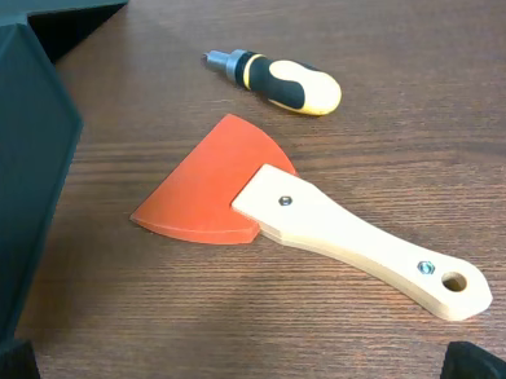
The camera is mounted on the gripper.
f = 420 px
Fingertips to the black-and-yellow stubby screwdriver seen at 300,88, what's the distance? 202 mm
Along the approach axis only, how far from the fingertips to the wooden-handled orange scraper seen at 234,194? 147 mm
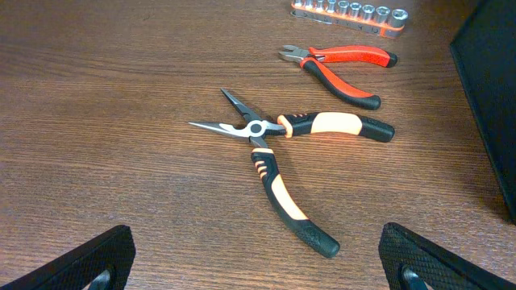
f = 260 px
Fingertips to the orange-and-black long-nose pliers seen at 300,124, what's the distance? 130 mm
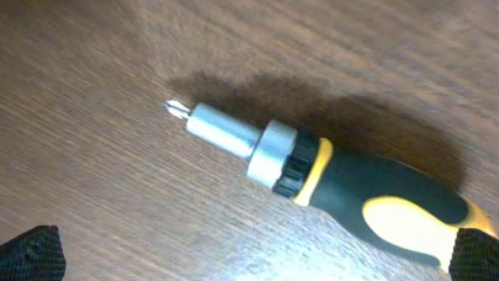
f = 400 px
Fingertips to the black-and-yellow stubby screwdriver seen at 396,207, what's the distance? 54 mm
